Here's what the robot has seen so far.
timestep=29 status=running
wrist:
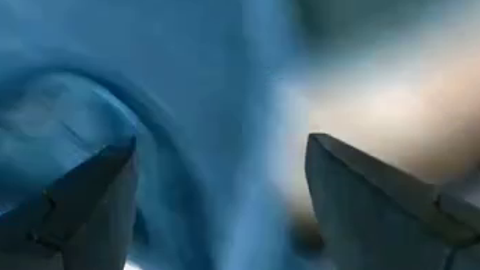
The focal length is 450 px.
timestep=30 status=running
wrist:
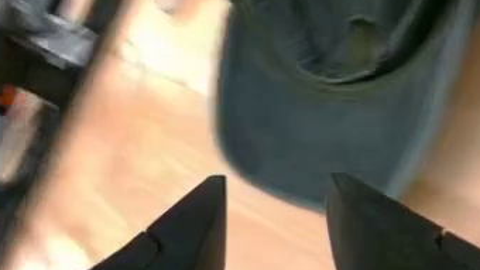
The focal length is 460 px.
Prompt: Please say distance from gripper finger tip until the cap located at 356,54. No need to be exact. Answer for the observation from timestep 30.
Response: 22 centimetres

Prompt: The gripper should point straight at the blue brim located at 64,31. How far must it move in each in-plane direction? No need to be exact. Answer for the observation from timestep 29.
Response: left by 5 centimetres / up by 2 centimetres

